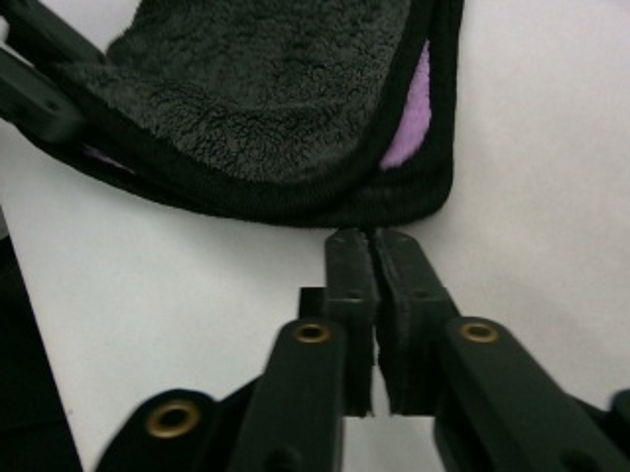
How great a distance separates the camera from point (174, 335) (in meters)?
0.150

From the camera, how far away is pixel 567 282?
0.133m

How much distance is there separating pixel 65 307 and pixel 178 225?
0.167 ft

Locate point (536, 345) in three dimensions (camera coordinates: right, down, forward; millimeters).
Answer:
(67, 33, 127)

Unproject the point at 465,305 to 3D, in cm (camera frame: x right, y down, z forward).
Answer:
(4.8, 2.2, 13.5)

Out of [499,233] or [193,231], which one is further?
[193,231]

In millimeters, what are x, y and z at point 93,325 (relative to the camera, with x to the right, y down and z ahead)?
(-80, 33, 157)

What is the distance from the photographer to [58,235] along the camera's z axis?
0.586 ft

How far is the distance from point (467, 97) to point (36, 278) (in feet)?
0.611

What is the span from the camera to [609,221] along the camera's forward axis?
0.138 meters

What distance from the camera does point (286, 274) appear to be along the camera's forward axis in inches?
5.99

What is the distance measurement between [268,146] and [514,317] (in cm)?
9.3

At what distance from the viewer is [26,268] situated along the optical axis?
174 millimetres

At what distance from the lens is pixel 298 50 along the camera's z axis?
0.172m

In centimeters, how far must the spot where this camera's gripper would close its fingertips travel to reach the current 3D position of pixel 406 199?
3.1

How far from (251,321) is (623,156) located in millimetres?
143

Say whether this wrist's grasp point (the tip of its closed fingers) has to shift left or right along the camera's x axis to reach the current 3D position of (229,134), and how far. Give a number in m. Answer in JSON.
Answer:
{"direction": "left", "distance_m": 0.039}

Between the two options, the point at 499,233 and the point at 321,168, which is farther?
the point at 499,233

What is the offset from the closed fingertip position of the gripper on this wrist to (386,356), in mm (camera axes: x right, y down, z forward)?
(1, 16, -33)

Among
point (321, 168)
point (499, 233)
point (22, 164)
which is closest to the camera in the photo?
point (321, 168)

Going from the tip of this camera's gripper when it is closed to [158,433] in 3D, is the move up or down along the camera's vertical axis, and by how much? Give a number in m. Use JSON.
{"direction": "down", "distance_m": 0.018}

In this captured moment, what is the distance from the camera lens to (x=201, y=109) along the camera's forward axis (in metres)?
0.137

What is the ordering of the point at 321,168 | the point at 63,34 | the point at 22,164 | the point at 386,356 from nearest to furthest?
the point at 386,356 → the point at 321,168 → the point at 63,34 → the point at 22,164

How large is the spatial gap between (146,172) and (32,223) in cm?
7.4

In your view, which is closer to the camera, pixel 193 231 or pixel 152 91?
pixel 152 91

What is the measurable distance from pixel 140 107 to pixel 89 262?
6.9cm

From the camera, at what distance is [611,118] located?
0.154m
